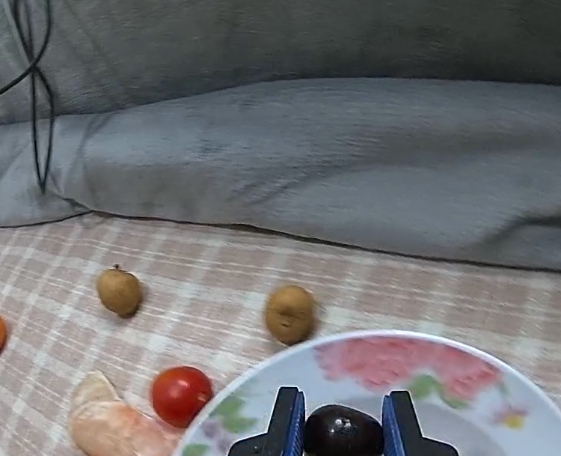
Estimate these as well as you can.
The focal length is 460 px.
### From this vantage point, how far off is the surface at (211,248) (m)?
0.293 meters

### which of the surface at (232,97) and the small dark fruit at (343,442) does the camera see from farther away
The surface at (232,97)

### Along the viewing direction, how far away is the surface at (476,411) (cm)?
15.6 centimeters

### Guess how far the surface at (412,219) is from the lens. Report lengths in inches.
8.9 inches

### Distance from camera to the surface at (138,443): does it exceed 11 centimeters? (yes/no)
Yes

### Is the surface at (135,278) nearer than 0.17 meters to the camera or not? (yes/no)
No

